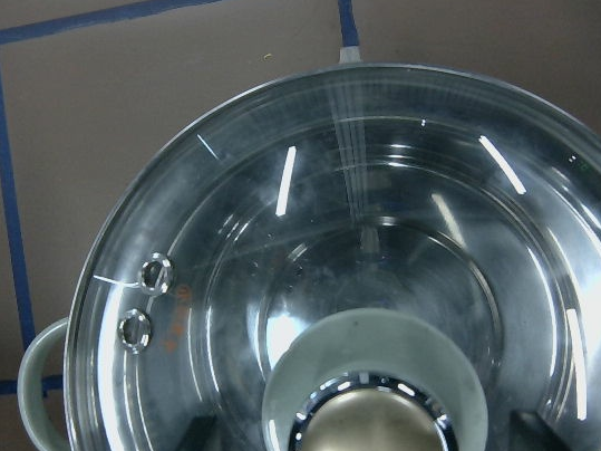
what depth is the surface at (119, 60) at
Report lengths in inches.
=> ~13.9 inches
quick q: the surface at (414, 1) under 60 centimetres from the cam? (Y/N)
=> Y
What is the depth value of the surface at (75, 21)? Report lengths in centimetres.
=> ~35.8 centimetres
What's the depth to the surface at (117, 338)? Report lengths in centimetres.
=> ~21.6 centimetres
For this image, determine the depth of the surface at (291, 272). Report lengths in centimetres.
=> ~28.0 centimetres
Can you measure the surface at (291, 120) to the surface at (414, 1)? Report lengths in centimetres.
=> ~16.4 centimetres
